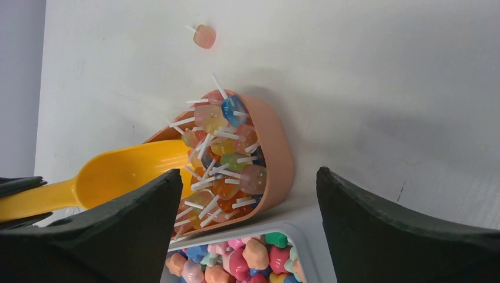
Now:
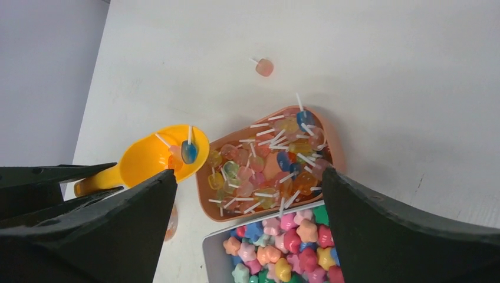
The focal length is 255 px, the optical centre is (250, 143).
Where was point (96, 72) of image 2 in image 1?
[46, 54]
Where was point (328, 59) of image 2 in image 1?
[278, 18]
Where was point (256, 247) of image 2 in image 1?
[203, 266]
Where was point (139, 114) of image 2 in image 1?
[87, 102]
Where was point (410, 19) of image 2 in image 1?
out of view
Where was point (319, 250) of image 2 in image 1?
[272, 277]
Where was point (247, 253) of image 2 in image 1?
[191, 275]
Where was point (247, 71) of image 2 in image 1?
[187, 42]
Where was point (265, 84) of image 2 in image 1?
[207, 59]
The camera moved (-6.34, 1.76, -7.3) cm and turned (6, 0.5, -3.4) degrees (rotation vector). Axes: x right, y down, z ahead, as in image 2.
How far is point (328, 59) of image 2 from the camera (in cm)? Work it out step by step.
In image 1: (278, 18)
Lens distortion: small
With the camera's turn undone = (278, 18) rotated by (-6, -0.5, 3.4) degrees = (281, 51)
Parallax in x = 281 - 328 = -47 px
Pixels from centre = 281 - 250 = 31 px
Depth = (focal length * move right - pixels from centre * move ahead) / parallax = (255 * (-6.34) - 31 * (-7.3)) / (-47) = (-1616.7 - (-226.3)) / (-47) = -1390.4 / (-47) = 29.6 cm
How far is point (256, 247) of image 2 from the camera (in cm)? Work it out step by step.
In image 1: (203, 266)
Lens distortion: small
With the camera's turn undone = (203, 266) rotated by (-6, -0.5, 3.4) degrees = (189, 298)
Parallax in x = 189 - 256 = -67 px
Pixels from centre = 189 - 250 = -61 px
Depth = (focal length * move right - pixels from centre * move ahead) / parallax = (255 * (-6.34) - (-61) * (-7.3)) / (-67) = (-1616.7 - 445.3) / (-67) = -2062 / (-67) = 30.8 cm
